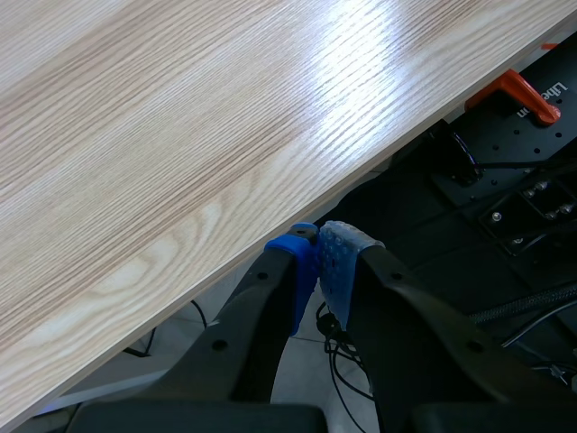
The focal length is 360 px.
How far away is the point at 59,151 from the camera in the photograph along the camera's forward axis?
226mm

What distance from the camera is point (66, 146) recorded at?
0.226 m

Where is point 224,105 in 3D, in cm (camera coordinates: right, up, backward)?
(-4.0, 7.2, -21.3)

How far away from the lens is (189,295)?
19.0 cm

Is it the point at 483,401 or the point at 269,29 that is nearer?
the point at 483,401

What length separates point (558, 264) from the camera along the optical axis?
13.80 inches

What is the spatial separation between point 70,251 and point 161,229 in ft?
0.191

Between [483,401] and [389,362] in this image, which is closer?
[483,401]

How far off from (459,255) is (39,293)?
0.363 meters

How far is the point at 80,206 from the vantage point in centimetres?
21.2

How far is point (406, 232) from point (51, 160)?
1.084 ft

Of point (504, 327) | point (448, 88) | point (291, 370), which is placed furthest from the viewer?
point (291, 370)

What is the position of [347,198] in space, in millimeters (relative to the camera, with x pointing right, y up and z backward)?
(66, 29, -420)

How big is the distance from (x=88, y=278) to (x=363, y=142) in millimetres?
172

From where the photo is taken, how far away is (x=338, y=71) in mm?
206

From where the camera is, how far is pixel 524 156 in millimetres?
390

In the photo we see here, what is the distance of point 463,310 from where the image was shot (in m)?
0.353

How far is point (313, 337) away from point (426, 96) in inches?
29.74

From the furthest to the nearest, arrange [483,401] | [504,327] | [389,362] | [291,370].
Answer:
[291,370] > [504,327] > [389,362] > [483,401]

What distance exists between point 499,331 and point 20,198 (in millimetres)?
403

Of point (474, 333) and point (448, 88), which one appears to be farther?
point (448, 88)

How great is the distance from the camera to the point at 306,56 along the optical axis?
0.695ft

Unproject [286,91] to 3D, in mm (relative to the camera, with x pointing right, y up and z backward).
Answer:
(-3, 78, -208)
